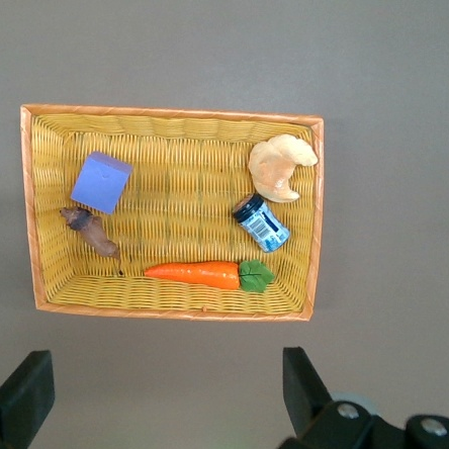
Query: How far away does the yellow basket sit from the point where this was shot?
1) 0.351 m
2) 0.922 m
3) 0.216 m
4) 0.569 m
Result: 4)
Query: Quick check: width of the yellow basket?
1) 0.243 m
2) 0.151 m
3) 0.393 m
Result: 3)
